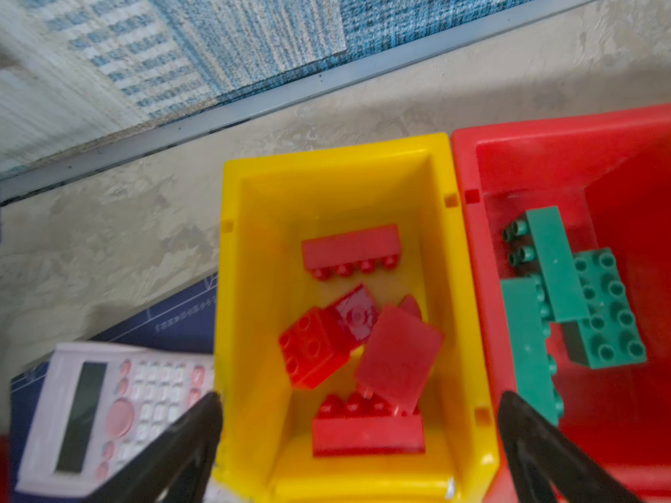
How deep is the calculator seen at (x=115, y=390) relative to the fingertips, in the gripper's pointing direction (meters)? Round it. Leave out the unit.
0.07
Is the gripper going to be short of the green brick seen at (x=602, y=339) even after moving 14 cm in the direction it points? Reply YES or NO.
NO
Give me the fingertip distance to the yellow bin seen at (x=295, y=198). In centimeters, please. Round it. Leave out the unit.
12
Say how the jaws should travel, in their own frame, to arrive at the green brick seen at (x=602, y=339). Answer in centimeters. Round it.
right: 15; down: 3; forward: 6
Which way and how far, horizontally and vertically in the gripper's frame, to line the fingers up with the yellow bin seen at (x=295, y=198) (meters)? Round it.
left: 0.04; up: 0.03
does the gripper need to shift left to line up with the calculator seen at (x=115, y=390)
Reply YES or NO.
YES
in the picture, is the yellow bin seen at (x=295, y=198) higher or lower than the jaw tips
higher
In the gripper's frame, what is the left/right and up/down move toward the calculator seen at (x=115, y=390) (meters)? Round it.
left: 0.16; down: 0.08
